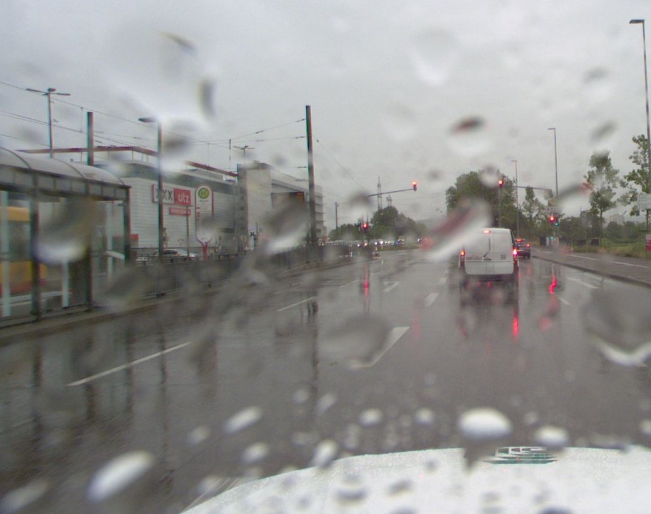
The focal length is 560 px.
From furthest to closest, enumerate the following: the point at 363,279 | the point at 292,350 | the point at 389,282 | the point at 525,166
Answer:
the point at 389,282 → the point at 525,166 → the point at 363,279 → the point at 292,350

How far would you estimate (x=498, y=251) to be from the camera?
15.1 meters

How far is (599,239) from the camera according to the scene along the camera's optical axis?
3968cm

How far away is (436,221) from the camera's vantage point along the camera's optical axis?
1542cm

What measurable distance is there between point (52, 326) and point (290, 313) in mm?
3844

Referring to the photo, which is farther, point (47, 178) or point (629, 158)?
point (629, 158)

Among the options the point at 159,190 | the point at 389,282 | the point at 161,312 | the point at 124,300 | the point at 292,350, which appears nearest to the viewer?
the point at 292,350

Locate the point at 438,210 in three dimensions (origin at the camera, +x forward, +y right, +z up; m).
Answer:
(15.62, 3.23, 1.29)

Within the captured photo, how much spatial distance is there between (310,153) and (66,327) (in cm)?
2184

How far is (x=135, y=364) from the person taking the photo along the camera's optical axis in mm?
8163

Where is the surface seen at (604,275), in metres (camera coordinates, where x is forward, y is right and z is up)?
(18.87, 10.22, -0.73)

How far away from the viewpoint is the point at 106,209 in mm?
14110

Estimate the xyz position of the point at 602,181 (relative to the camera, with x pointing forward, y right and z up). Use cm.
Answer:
(3970, 2143, 584)

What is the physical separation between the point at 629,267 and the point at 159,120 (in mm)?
16589

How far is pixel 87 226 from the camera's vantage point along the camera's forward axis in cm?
1349

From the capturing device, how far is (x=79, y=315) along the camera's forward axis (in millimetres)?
13135

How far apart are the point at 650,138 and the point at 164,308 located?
75.2ft

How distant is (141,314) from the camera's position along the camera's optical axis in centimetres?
1375

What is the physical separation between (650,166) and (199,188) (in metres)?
20.5

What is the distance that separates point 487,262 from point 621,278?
5.59 m

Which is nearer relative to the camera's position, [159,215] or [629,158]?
[159,215]

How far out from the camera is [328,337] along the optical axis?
9043 millimetres

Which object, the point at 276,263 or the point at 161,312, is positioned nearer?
the point at 161,312
